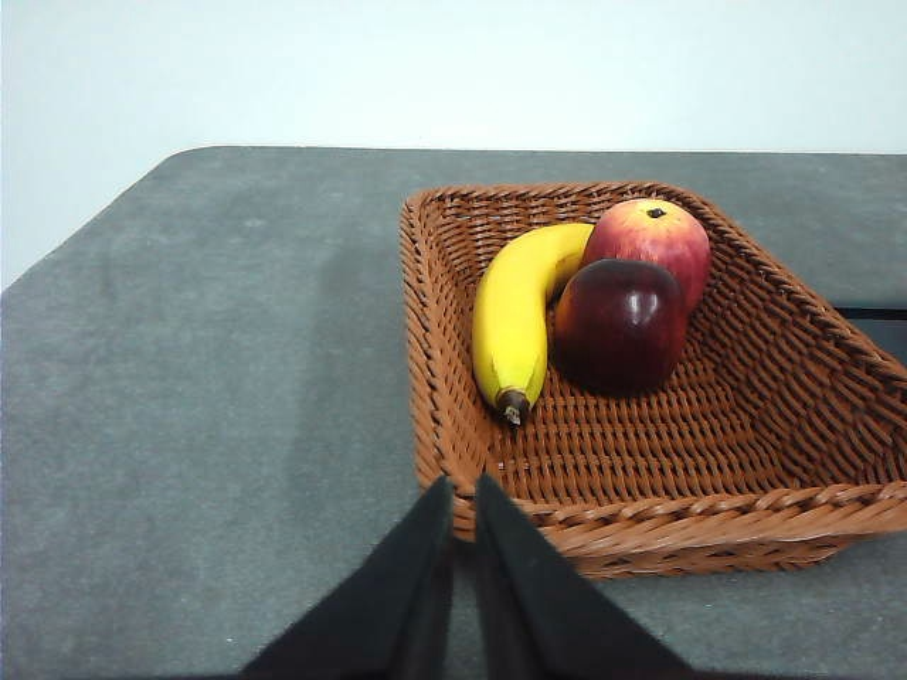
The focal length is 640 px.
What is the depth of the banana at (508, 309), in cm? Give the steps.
True size ≈ 3.9 cm
Endpoints: (475, 298), (546, 322)
Size in the image = √((546 - 475)² + (322 - 298)²) = 75 px
Depth = focal length × true size / size in the image = 640 × 3.9 / 75 = 33.3 cm
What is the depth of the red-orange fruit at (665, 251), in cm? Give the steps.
True size ≈ 6.4 cm
Endpoints: (600, 219), (708, 273)
Size in the image = √((708 - 600)² + (273 - 219)²) = 121 px
Depth = focal length × true size / size in the image = 640 × 6.4 / 121 = 33.9 cm
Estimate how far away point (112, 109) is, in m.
0.68
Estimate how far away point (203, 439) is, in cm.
30.9
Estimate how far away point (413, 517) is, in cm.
10.3
